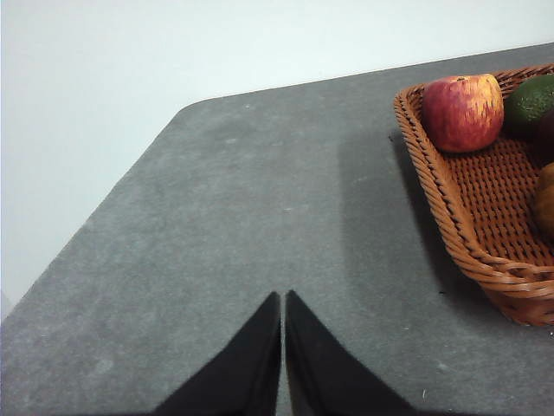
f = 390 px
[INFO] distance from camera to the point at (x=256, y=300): 287mm
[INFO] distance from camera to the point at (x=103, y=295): 325mm
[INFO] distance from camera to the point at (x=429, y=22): 637mm
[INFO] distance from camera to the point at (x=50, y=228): 901mm
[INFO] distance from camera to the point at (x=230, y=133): 582mm
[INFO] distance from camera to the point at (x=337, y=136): 494mm
